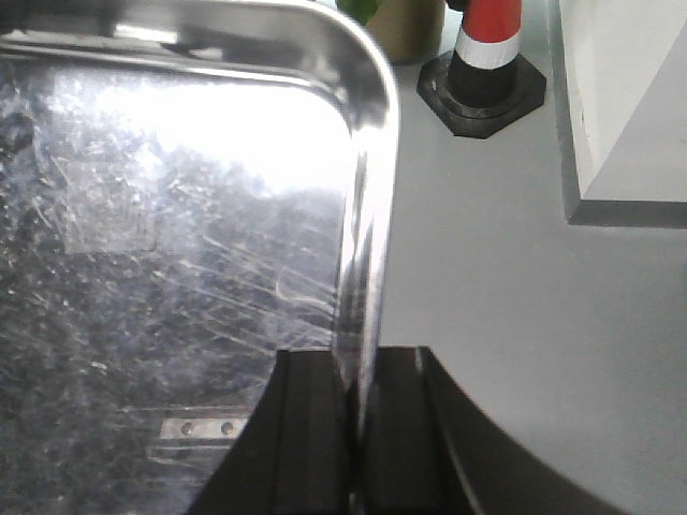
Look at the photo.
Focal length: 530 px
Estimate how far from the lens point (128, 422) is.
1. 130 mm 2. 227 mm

1

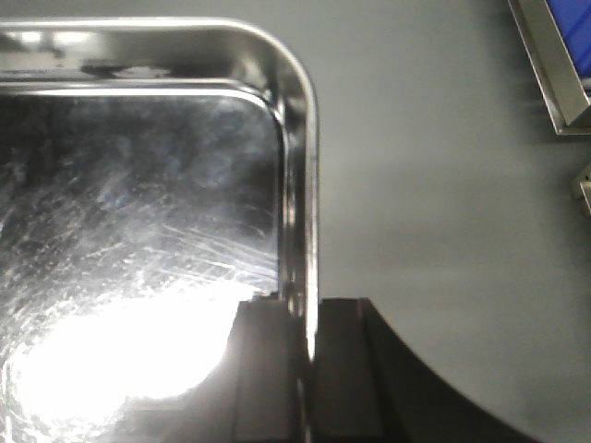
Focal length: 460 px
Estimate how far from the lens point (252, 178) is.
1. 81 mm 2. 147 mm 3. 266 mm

2

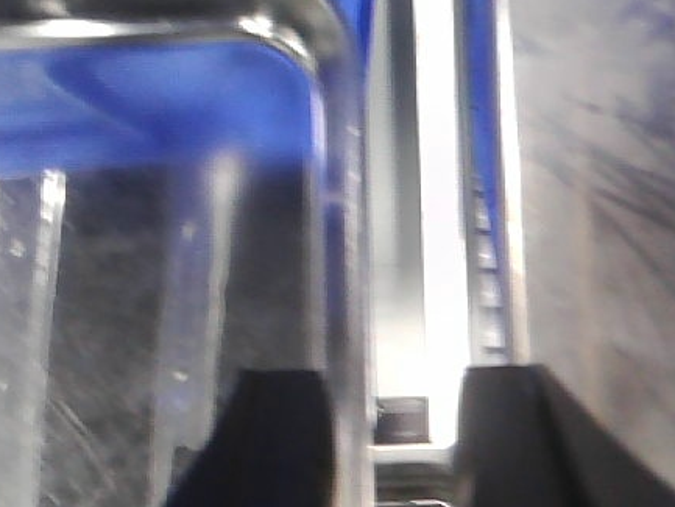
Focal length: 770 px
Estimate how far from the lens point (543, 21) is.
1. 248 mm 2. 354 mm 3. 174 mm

3

